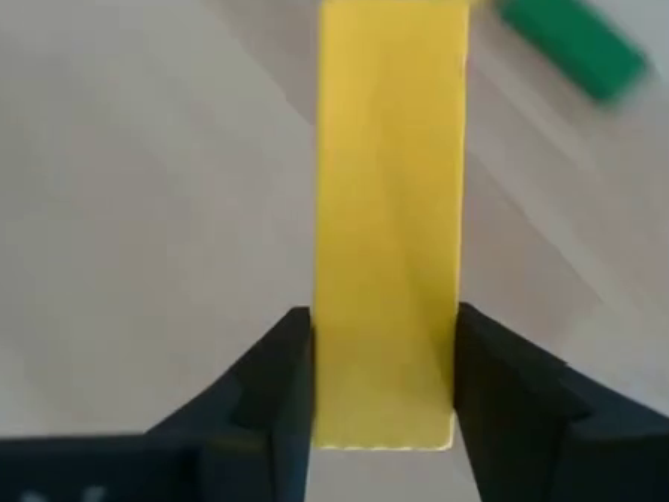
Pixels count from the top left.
How far is the yellow bar block @ <389, 206> from me, looking through this camera? Answer in a sentence.
Answer:
The depth at the yellow bar block @ <389, 206> is 9.3 cm.
What's the range from the camera to the surface at <370, 134>? Answer in a sentence.
Answer:
The estimated depth of the surface at <370, 134> from the camera is 9.3 cm.
what depth is the surface at <441, 382> at
Answer in a sentence.
Answer:
Looking through the camera, the surface at <441, 382> is about 9.3 cm away.
The surface at <118, 176> from the yellow bar block @ <389, 206>, distance? Answer in a sentence.
Answer:
The straight-line distance between the surface at <118, 176> and the yellow bar block @ <389, 206> is 18.0 cm.
What distance is the surface at <163, 167> from the camera at? Answer in a sentence.
Answer:
The camera sees the surface at <163, 167> at a depth of 22.9 cm.
The surface at <118, 176> or the surface at <470, 449>, which one's closer? Answer in a sentence.
Answer:
Between the surface at <470, 449> and the surface at <118, 176>, the one more in the foreground is the surface at <470, 449>.
